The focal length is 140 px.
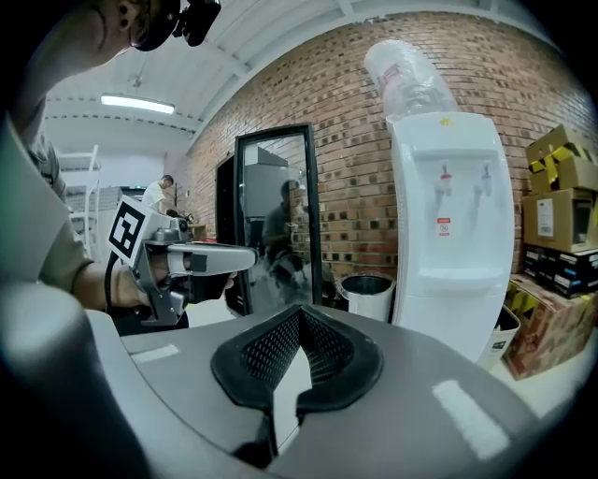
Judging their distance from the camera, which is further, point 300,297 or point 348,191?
point 348,191

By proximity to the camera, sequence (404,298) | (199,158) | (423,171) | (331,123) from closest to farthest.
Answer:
1. (423,171)
2. (404,298)
3. (331,123)
4. (199,158)

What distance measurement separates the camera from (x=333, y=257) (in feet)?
2.735

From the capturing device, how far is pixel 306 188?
1.872 feet

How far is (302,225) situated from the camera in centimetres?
59.0

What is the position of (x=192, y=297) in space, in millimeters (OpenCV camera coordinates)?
(-150, 86, 161)

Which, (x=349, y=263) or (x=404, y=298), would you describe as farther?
(x=349, y=263)

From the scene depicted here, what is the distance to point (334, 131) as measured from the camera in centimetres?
74.1

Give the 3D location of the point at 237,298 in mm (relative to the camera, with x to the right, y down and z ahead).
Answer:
(-422, 421, 865)

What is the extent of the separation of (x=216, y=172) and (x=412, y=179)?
1070mm

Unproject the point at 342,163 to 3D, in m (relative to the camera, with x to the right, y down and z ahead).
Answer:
(0.246, -0.427, 0.745)

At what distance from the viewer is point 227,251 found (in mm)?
153

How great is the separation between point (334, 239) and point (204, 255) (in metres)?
0.748

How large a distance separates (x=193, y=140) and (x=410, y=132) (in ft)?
12.942

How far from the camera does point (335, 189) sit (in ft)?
2.578

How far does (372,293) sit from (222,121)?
2653mm

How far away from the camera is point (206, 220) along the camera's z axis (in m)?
1.916

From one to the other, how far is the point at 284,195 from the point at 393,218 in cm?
54.7

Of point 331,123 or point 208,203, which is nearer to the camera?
point 331,123

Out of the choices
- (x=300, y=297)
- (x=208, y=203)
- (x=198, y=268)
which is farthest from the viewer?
(x=208, y=203)

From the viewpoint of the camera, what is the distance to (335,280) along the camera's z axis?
2.722 feet

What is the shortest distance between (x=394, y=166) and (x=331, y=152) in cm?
46.3

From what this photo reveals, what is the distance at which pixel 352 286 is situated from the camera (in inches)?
26.79
